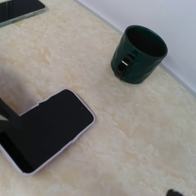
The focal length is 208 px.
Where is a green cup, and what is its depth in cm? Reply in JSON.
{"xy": [139, 53], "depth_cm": 33.9}
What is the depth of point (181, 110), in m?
0.403
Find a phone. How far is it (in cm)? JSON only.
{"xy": [49, 128], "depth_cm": 30.2}
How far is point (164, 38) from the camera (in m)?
0.456
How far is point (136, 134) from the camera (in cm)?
34.5
